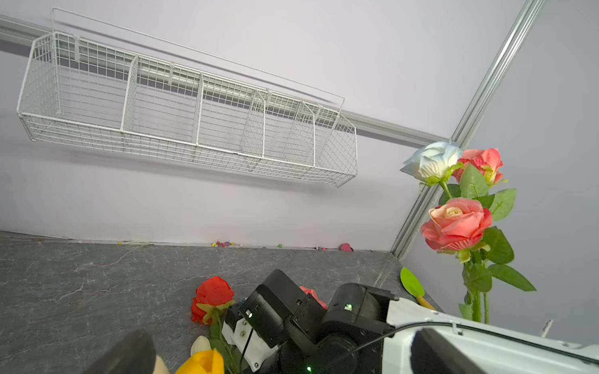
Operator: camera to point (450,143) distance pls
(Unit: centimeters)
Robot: 41.8 centimeters
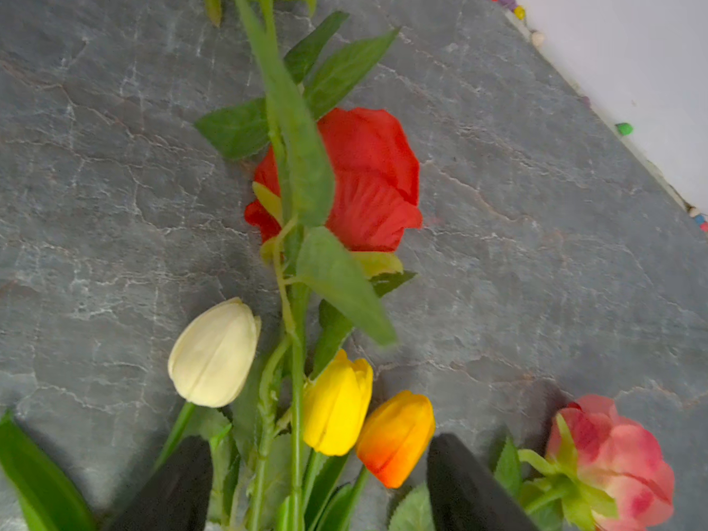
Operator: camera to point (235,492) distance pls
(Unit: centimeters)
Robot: 15.6 centimeters
